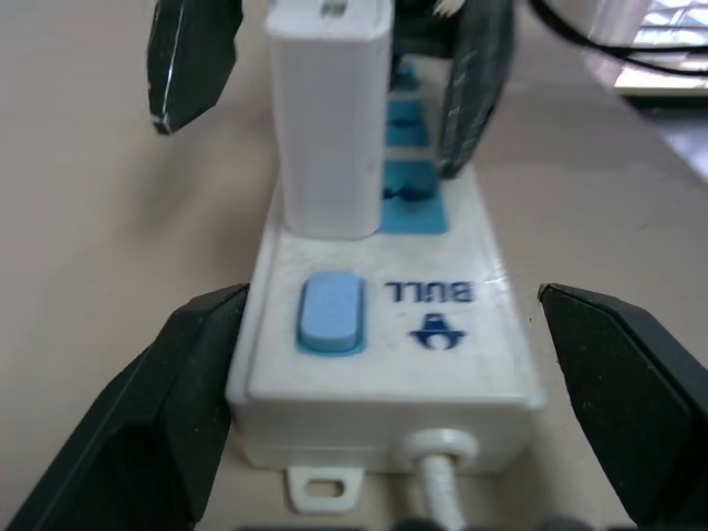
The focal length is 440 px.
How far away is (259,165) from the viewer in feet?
0.60

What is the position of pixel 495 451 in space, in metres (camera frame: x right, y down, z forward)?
(0.029, 0.039, 0.091)

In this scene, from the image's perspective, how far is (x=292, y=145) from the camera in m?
0.09

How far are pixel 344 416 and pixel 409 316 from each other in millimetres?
24

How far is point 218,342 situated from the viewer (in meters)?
0.08

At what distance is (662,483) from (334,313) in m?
0.06

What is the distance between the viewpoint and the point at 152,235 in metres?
0.15

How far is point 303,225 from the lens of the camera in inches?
4.02

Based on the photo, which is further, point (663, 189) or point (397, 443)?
point (663, 189)

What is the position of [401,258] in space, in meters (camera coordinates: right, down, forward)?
(0.011, -0.002, 0.103)

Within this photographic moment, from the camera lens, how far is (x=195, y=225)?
0.15 meters

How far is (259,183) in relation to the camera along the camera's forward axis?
175 mm

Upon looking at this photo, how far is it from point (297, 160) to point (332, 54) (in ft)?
0.08

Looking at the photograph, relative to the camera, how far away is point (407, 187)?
12.0 centimetres

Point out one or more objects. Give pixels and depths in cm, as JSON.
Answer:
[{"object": "charger", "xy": [330, 123], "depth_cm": 8.5}, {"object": "strip", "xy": [382, 343], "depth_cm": 8.5}]

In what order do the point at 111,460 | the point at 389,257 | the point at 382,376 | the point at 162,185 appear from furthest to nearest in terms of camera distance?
the point at 162,185 > the point at 389,257 > the point at 382,376 > the point at 111,460

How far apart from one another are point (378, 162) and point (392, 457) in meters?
0.06

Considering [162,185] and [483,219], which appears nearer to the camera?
[483,219]
